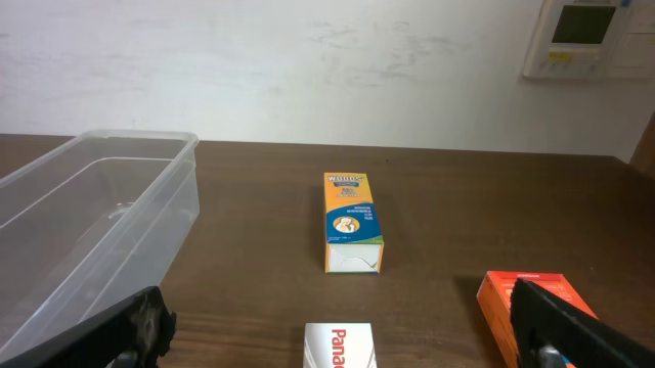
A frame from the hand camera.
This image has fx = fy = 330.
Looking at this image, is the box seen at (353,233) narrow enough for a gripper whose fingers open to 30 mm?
no

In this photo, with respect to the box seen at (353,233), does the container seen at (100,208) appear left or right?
left

